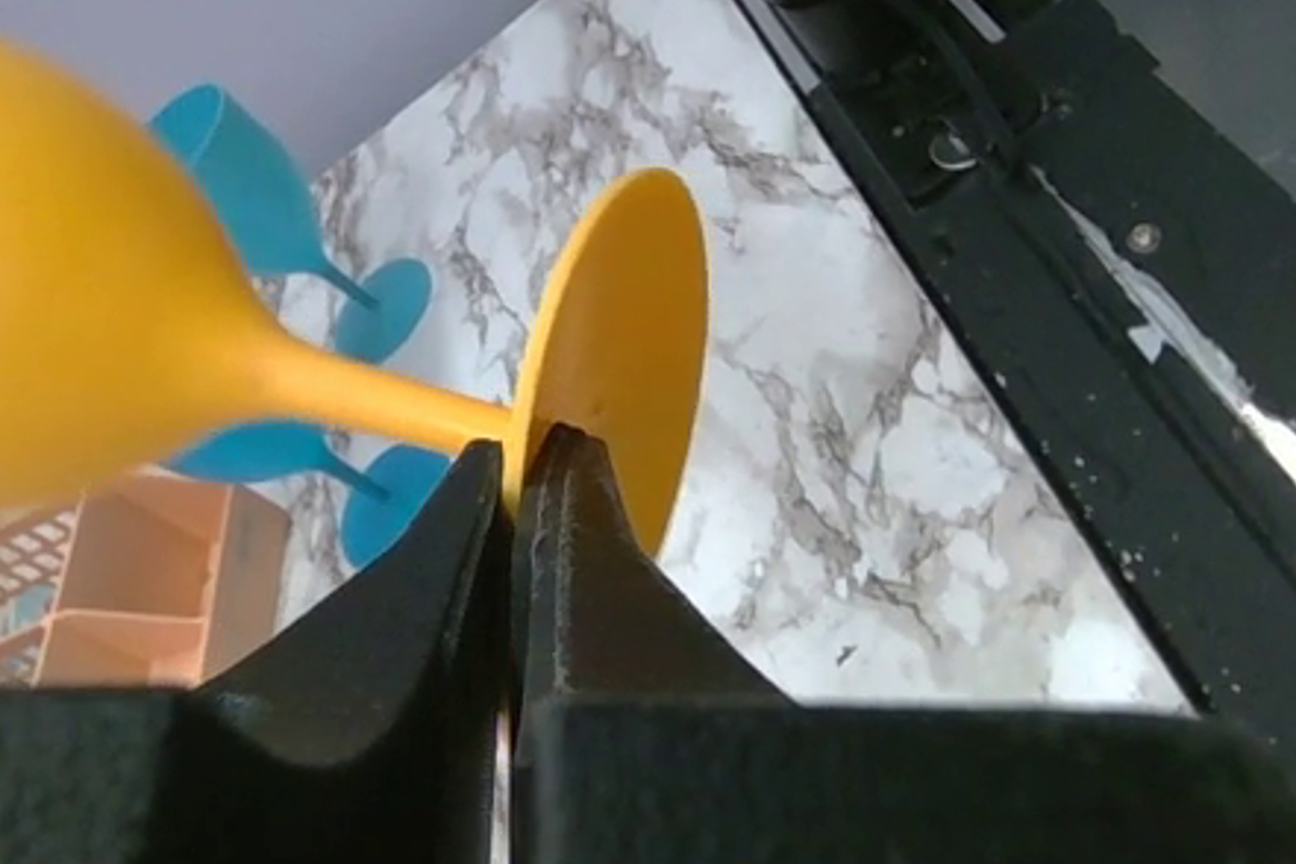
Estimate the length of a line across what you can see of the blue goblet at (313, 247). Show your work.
Actual size ≈ 18.2 cm
Opposite edges: (162, 110), (409, 333)
Size in pixels = √((409 − 162)² + (333 − 110)²) = 333 px
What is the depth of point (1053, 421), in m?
0.462
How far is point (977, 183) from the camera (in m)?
0.538
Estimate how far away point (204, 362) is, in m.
0.177
